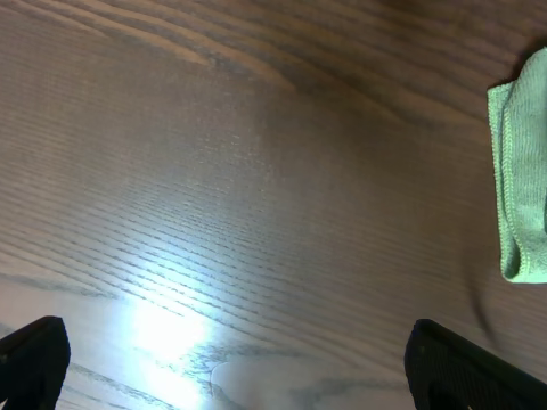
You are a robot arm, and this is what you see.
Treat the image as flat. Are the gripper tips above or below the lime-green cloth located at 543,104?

In the image, the gripper tips are below the lime-green cloth located at 543,104.

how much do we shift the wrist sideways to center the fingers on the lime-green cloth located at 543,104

About 20 cm right.

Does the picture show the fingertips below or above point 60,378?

In the picture, the fingertips are above point 60,378.

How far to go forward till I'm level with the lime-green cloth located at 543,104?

17 cm more.

